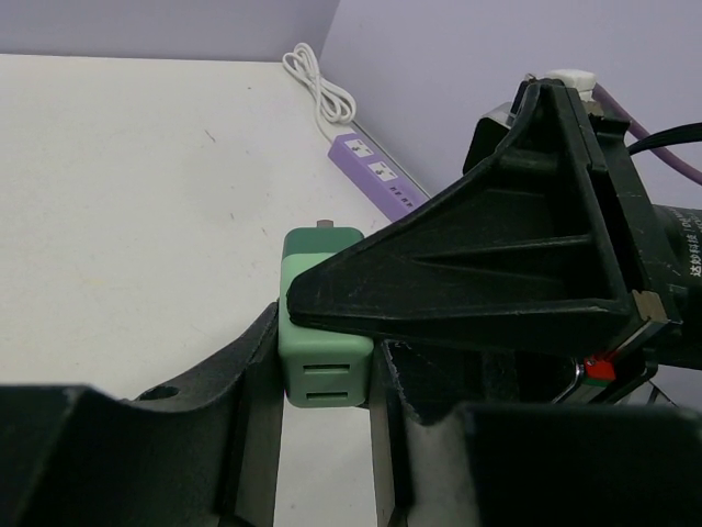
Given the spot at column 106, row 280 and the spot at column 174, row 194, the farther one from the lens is the spot at column 174, row 194.
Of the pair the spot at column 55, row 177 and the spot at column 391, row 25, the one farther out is the spot at column 391, row 25.
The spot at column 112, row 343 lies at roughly 32.4 cm from the camera.
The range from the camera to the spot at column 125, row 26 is 53.2 cm.
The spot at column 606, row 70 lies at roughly 49.2 cm from the camera.
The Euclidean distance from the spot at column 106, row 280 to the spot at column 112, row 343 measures 5.9 cm.
